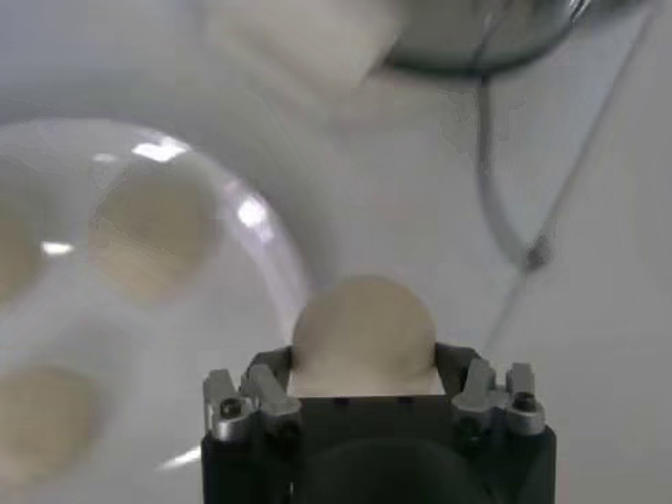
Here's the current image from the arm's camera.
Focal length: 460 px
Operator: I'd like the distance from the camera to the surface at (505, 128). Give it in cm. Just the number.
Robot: 44.2
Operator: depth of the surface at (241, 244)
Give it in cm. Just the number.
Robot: 36.8
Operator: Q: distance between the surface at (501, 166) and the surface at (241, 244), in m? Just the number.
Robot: 0.263
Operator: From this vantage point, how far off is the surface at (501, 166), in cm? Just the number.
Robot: 44.3
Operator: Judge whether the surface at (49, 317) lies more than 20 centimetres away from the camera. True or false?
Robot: true
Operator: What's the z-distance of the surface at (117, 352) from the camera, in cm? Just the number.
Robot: 35.0
